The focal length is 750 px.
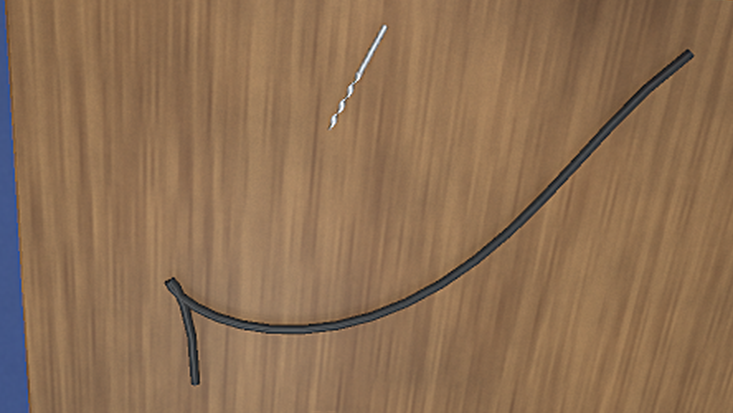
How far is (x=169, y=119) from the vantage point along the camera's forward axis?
35.1cm

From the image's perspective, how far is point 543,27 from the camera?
34.9cm

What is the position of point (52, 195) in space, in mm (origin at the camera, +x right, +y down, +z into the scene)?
(-153, -5, 359)

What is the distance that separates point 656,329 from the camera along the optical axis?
40.4cm

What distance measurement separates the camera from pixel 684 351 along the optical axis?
40.9cm

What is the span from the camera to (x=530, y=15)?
13.65 inches

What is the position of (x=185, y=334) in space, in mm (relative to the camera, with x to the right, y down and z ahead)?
(-95, 67, 387)

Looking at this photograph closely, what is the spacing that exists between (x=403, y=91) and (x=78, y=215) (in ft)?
0.56

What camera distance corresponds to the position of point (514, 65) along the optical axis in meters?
0.35

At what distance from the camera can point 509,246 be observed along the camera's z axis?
383 mm

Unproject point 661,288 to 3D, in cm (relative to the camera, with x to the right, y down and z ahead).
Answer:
(15.3, 4.3, 39.6)

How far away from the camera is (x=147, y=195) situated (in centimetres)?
36.2

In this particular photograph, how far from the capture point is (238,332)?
389 mm
